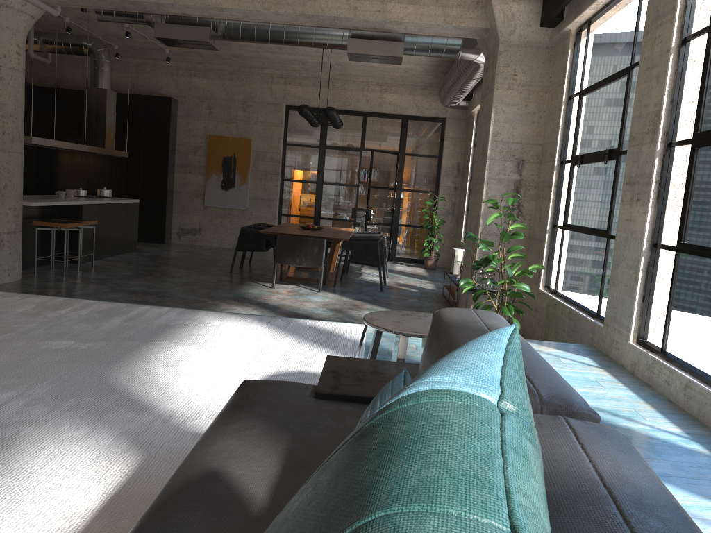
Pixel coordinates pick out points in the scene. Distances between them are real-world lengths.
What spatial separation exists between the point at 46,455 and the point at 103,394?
62 centimetres

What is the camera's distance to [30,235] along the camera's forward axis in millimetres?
8446

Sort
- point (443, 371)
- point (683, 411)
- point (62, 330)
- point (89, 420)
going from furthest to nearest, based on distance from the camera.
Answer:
point (62, 330) > point (683, 411) > point (89, 420) > point (443, 371)

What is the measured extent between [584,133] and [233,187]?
8.92 meters

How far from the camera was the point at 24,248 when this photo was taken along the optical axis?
8.34 m

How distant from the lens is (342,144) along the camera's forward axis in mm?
13148

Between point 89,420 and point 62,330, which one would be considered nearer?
point 89,420

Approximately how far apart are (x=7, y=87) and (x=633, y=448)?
7.96 metres

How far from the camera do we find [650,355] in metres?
3.67

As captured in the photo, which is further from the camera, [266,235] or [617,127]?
[266,235]

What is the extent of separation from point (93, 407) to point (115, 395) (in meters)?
0.17

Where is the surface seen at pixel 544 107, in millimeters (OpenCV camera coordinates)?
(2013, -1688, 6552)

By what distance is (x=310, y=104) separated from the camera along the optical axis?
42.1 ft

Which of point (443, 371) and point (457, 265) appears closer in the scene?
point (443, 371)

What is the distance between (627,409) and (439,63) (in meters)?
8.85

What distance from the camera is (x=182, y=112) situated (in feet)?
42.5

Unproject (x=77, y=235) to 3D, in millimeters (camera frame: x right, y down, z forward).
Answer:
(-4163, -463, 9218)

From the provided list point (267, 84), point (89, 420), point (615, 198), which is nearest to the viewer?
point (89, 420)

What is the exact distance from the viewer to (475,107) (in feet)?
37.5

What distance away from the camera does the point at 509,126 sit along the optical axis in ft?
21.6

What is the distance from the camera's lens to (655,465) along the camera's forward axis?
8.11ft

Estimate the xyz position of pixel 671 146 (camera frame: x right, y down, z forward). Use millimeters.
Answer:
(1933, -738, 3771)

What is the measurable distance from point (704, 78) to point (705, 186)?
629 millimetres
